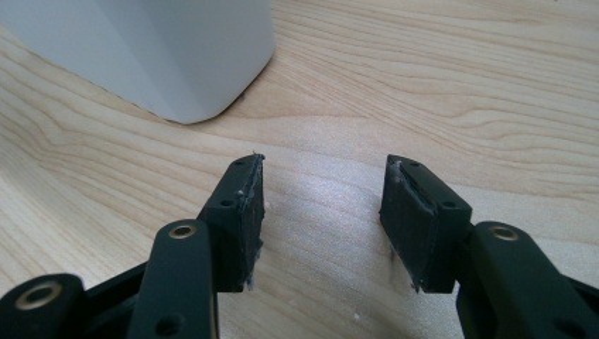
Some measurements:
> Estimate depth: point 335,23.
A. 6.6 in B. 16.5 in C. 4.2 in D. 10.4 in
A
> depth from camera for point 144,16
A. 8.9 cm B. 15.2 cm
A
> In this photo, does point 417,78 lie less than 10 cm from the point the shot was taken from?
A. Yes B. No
B
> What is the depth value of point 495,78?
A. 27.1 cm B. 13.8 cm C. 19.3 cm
B
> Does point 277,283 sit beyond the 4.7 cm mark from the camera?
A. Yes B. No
A
